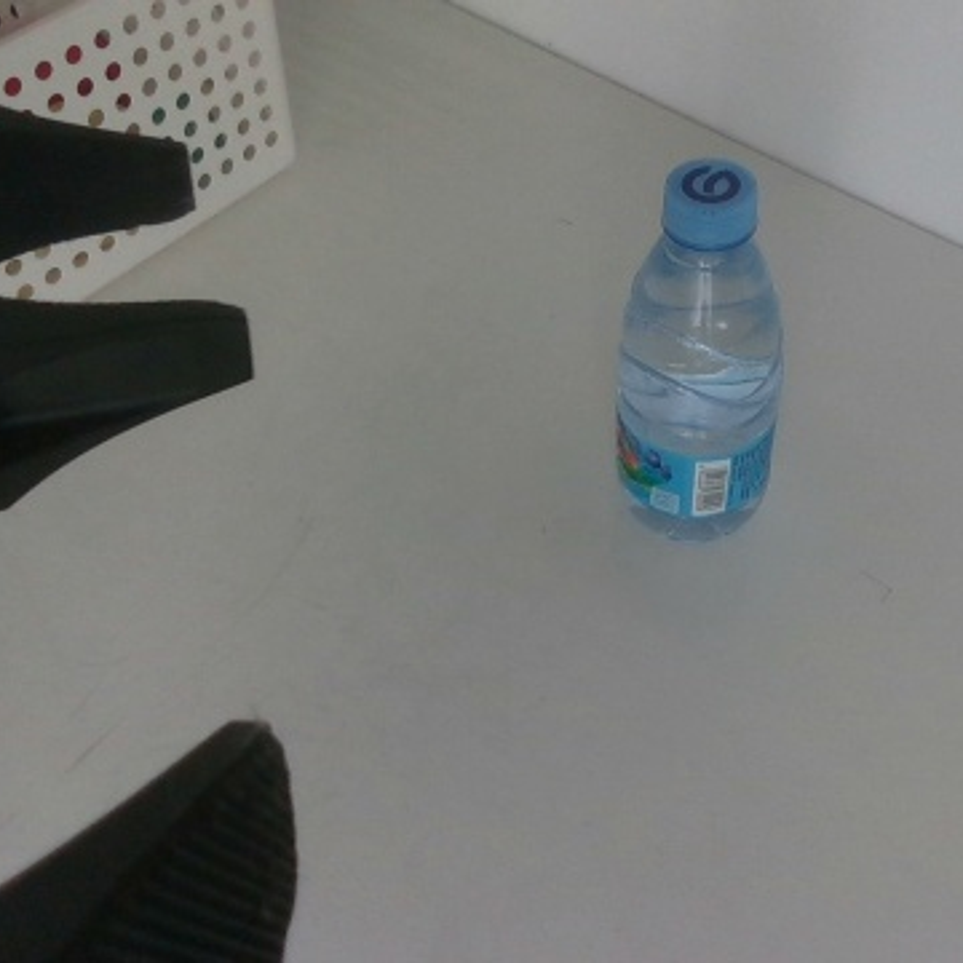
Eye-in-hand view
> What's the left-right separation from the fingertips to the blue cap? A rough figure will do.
right by 3 cm
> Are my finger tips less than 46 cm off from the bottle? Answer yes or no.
yes
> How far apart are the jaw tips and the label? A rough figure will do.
36 cm
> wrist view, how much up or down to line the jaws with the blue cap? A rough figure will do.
up by 1 cm
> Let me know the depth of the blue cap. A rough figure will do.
40 cm
